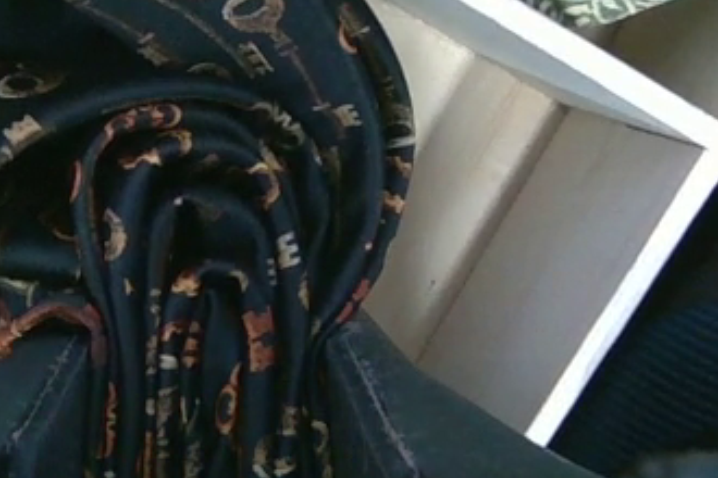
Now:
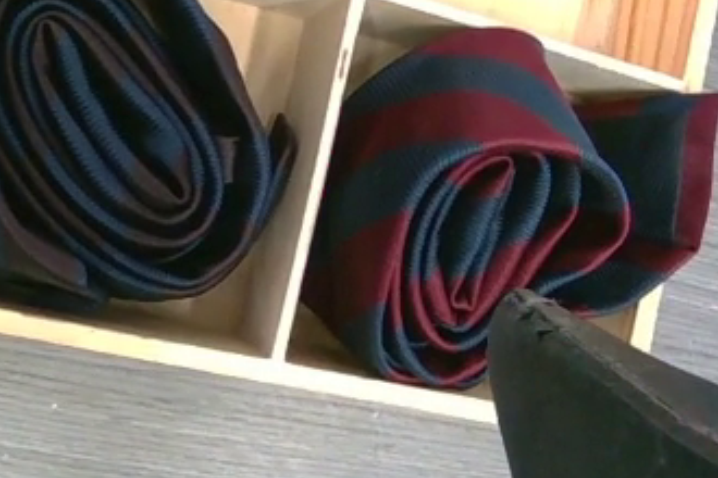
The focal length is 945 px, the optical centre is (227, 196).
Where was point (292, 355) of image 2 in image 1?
out of view
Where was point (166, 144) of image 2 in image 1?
out of view
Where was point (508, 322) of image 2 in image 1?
on the gripper
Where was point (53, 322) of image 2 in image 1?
out of view
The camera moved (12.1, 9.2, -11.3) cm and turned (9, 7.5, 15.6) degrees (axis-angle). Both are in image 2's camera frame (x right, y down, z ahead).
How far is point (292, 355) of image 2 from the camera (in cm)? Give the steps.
Match in image 1: out of view, so can't triangulate
Estimated depth ≈ 26.7 cm
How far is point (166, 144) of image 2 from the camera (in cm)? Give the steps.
Match in image 1: out of view, so can't triangulate
Estimated depth ≈ 24.4 cm
